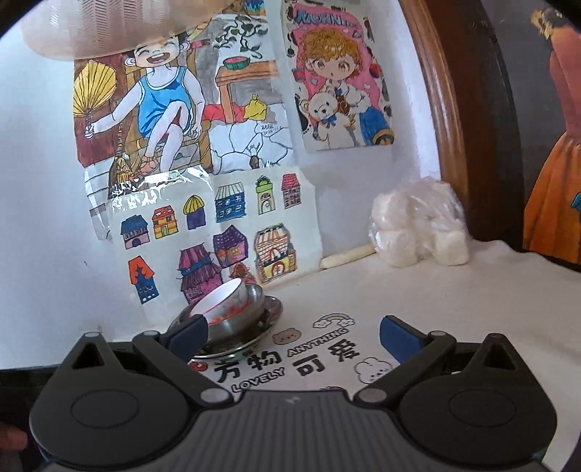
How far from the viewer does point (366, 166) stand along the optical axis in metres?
0.560

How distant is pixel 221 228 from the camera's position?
44.5cm

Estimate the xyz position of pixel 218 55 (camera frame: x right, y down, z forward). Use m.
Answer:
(-0.134, -0.350, 0.371)

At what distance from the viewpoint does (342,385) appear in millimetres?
259

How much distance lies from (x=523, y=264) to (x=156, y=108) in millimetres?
707

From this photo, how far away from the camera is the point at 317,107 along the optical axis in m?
0.480

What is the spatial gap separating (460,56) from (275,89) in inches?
20.61

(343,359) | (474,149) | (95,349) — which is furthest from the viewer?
(474,149)

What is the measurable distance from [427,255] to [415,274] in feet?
0.205

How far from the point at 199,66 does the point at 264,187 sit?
10.11 inches

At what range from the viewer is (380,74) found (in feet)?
1.728

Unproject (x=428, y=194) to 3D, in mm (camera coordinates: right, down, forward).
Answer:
(248, -107, 444)

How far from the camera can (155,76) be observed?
1.091 ft

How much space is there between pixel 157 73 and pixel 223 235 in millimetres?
313

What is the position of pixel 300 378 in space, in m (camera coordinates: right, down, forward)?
(0.008, 0.142, 0.281)

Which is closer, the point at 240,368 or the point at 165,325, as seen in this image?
the point at 240,368

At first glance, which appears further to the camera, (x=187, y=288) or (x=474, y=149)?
(x=474, y=149)

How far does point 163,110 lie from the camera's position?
14.10 inches

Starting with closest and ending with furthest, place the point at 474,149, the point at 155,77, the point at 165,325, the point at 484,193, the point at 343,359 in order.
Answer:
the point at 343,359, the point at 155,77, the point at 165,325, the point at 474,149, the point at 484,193

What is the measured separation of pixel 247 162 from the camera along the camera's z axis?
1.459ft

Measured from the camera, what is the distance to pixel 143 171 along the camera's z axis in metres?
0.370

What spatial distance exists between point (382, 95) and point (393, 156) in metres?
0.155
